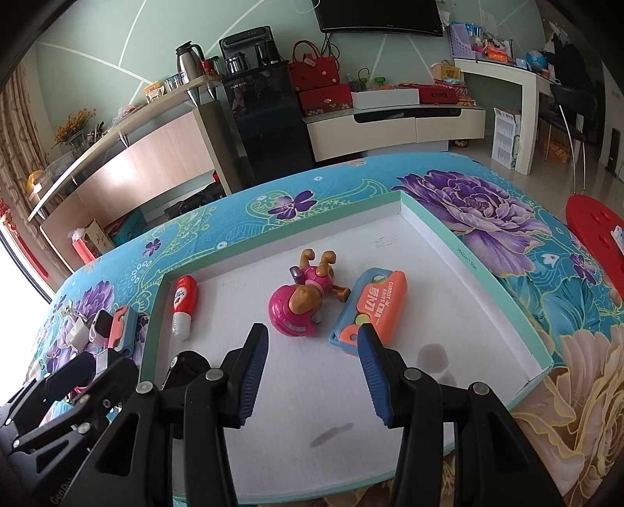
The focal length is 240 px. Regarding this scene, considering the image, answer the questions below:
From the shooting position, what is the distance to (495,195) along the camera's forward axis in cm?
24.5

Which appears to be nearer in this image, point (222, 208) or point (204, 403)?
point (204, 403)

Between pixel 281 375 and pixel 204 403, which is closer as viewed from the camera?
pixel 204 403

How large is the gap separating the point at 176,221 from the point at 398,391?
42.6cm

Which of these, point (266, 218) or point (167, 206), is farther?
point (167, 206)

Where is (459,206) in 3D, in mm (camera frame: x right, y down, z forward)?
(181, -76, 244)

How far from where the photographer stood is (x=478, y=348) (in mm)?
136

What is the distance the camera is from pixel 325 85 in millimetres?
1086

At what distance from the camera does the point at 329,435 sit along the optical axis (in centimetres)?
12.5

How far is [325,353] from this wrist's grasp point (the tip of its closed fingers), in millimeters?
47

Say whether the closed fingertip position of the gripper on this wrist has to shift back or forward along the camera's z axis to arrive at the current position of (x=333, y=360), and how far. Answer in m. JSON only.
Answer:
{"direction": "forward", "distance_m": 0.033}

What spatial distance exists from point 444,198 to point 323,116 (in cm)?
112.1

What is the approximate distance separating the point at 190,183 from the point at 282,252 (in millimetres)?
1528

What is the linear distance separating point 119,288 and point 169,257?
11.3 cm

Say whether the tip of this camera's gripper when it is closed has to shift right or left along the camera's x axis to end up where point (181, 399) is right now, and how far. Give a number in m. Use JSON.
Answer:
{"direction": "left", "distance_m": 0.047}

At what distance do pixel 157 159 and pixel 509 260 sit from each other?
5.225ft

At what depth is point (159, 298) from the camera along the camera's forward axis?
22.0 centimetres

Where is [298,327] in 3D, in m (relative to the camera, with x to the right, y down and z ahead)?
(-0.009, 0.041, 0.161)

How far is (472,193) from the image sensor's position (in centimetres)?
25.6

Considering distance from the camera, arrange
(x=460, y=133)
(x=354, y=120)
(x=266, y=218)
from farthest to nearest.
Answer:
(x=460, y=133), (x=354, y=120), (x=266, y=218)

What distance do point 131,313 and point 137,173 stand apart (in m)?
1.40

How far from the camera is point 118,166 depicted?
40.82 inches

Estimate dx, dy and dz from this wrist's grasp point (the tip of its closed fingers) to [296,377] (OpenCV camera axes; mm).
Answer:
(-11, 42, 30)

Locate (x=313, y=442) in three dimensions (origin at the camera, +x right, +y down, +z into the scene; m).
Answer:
(0.002, 0.112, 0.124)

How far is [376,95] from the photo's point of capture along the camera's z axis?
1.04 m

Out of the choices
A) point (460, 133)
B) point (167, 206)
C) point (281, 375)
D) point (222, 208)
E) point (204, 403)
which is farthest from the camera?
point (167, 206)

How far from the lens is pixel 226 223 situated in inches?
12.80
